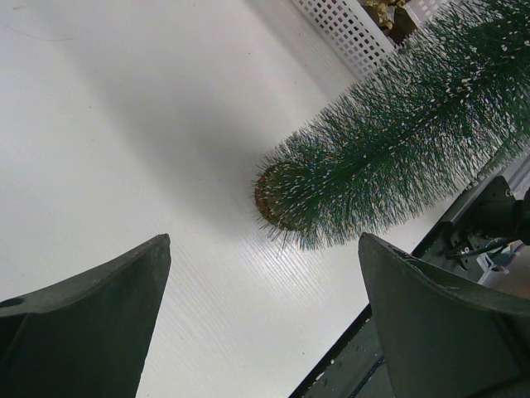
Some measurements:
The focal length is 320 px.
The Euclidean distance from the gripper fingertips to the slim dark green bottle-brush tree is 139 mm.
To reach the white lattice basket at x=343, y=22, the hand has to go right.
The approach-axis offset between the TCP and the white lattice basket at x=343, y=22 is 360 mm.
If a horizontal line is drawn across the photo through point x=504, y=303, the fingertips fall above it.
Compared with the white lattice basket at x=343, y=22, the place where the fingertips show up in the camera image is lower.
